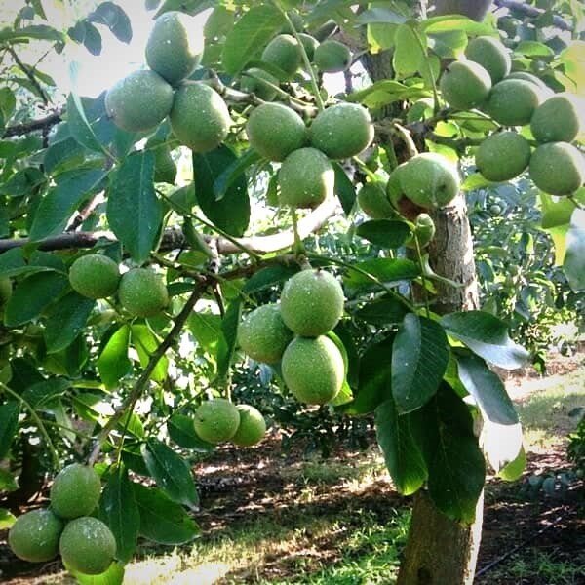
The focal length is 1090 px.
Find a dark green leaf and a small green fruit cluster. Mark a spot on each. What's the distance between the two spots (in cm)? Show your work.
Dark green leaf: at (135, 206), depth ≈ 84.0 cm
Small green fruit cluster: at (518, 111), depth ≈ 87.9 cm
Difference across the image ≈ 31.5 cm
Depth difference = 87.9 - 84.0 = 3.9 cm
Total distance = √(difference across the image² + depth difference²) = √(31.5² + 3.9²) = 31.7 cm
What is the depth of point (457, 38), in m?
0.955
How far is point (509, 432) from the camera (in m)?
0.860
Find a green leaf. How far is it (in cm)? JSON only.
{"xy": [452, 456], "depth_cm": 88.5}
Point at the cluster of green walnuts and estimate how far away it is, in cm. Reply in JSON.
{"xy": [300, 335], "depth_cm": 79.3}
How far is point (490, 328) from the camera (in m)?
0.896
